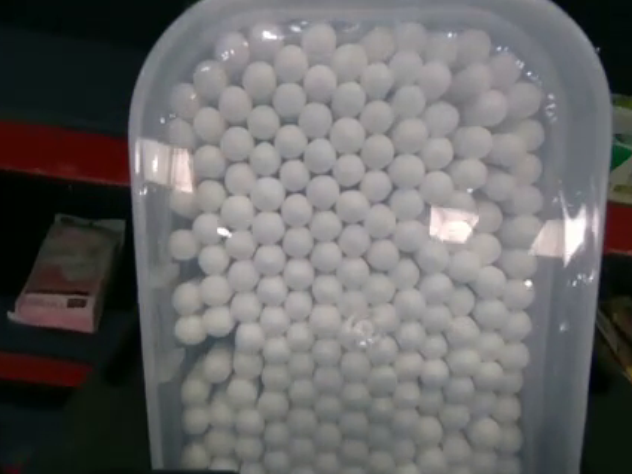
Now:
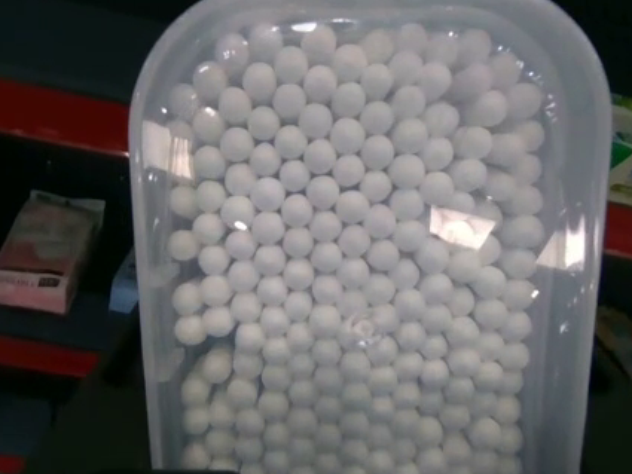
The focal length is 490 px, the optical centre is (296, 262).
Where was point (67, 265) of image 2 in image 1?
[93, 285]
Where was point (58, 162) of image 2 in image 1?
[79, 186]
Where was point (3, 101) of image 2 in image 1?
[25, 145]
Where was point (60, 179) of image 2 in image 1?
[82, 201]
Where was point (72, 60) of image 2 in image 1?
[85, 100]
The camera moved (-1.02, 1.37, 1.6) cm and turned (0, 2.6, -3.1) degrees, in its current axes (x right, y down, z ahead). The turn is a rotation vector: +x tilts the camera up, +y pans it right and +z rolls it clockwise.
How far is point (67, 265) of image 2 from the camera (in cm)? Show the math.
Same point in image 1: (93, 285)
Lens distortion: small
With the camera's turn undone = (93, 285) rotated by (0, -2.6, 3.1) degrees = (65, 274)
Shift in y = 274 - 265 = 9 px, too small to triangulate
Depth by eye ≈ 70.2 cm
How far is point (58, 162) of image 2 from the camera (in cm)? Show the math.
Same point in image 1: (79, 186)
Lens distortion: small
With the camera's turn undone = (79, 186) rotated by (0, -2.6, 3.1) degrees = (56, 172)
Shift in y = 172 - 162 = 10 px
Pixels from centre = 172 - 262 = -90 px
Depth = (focal length * move down - pixels from centre * move ahead) / shift = (490 * 1.37 - (-90) * 1.6) / 10 = (671.3 - (-144)) / 10 = 815.3 / 10 = 81.5 cm
